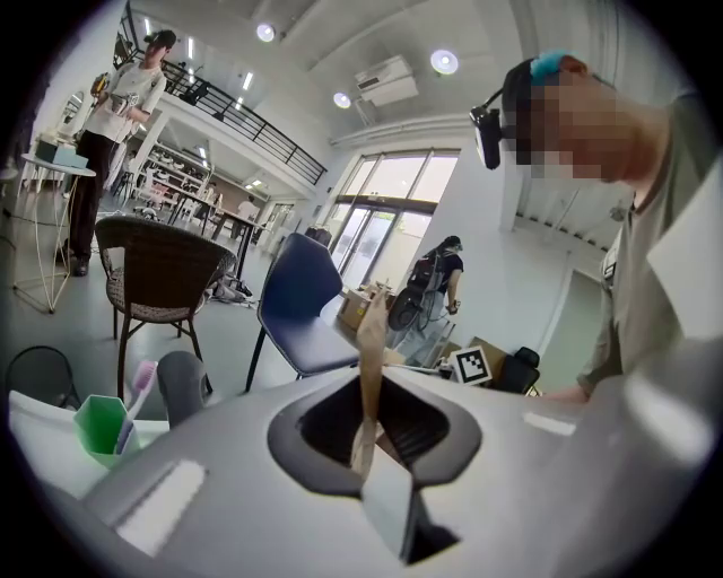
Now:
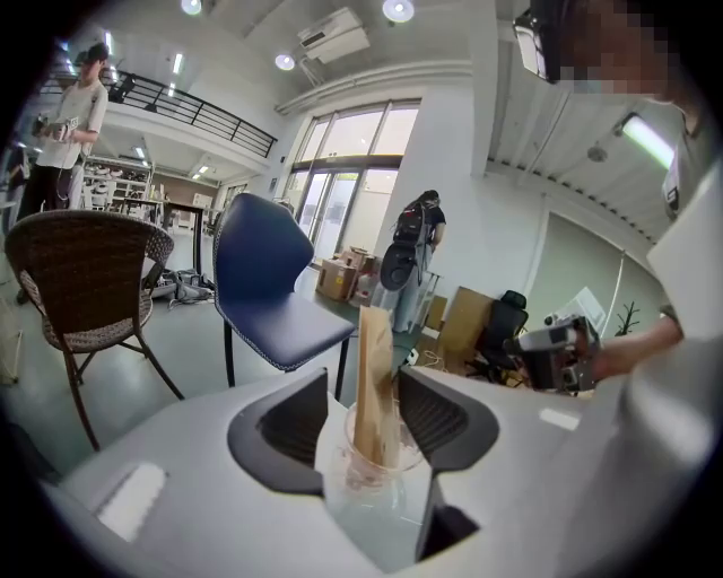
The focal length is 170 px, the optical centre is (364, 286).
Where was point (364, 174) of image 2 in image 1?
[400, 216]
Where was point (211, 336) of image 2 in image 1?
[243, 336]
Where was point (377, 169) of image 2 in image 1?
[413, 213]
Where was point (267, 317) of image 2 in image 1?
[295, 332]
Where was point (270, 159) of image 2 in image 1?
[318, 187]
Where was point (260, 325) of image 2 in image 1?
[289, 337]
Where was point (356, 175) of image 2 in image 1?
[393, 215]
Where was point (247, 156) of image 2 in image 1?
[298, 180]
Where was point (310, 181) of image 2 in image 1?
[350, 214]
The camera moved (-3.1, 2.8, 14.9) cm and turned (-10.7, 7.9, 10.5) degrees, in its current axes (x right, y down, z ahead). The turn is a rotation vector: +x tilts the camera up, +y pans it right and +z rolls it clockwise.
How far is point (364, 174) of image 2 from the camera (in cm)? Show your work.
Match in image 1: (400, 216)
Lens distortion: too large to triangulate
Estimated depth ≈ 316.0 cm
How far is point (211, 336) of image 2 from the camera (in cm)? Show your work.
Match in image 1: (243, 336)
Lens distortion: too large to triangulate
Estimated depth ≈ 84.8 cm
